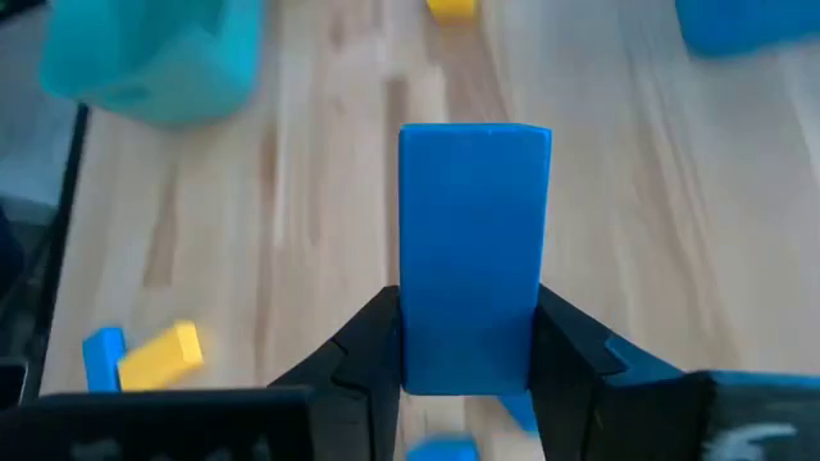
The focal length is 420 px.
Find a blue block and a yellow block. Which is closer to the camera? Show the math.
Blue block: pixel (474, 167), depth: about 8.1 cm
Yellow block: pixel (167, 359), depth: about 28.3 cm
Depths: 8.1 < 28.3
Closer: blue block
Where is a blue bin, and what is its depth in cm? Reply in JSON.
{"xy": [141, 39], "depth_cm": 37.3}
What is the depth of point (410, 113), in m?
0.279
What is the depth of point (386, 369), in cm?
7.9
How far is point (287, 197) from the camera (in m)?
0.298
